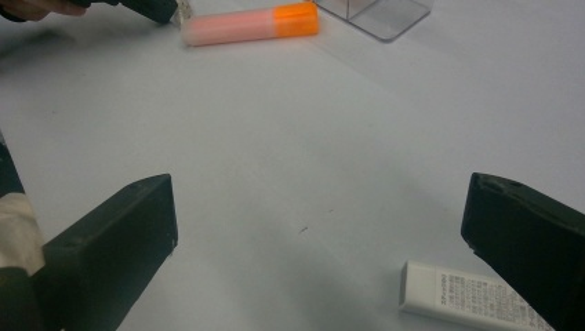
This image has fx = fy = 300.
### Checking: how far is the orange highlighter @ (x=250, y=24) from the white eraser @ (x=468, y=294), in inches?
9.2 in or so.

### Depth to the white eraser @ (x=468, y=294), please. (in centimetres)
About 12.1 cm.

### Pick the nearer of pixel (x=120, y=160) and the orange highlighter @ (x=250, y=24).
Pixel (x=120, y=160) is in front.

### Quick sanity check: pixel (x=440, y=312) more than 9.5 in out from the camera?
Nope

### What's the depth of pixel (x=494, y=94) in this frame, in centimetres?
I'd estimate 19.7 cm.

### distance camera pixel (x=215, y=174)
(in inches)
It's 7.5 in away.

